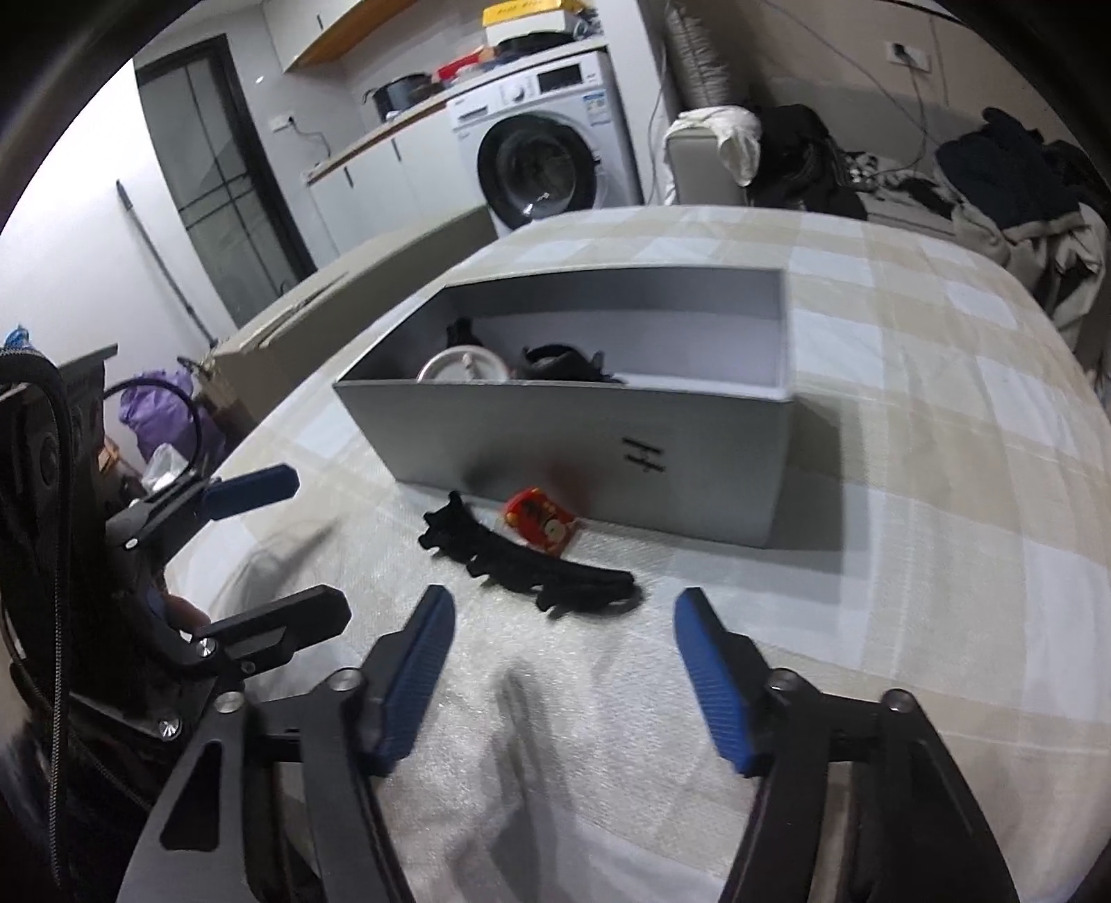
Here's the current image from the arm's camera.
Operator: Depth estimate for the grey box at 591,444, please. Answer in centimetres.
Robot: 13.2 centimetres.
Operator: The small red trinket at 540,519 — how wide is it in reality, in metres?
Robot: 0.018 metres.
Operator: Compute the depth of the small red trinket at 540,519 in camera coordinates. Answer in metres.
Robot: 0.153 metres.
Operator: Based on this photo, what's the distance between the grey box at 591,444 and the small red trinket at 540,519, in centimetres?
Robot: 3.6 centimetres.
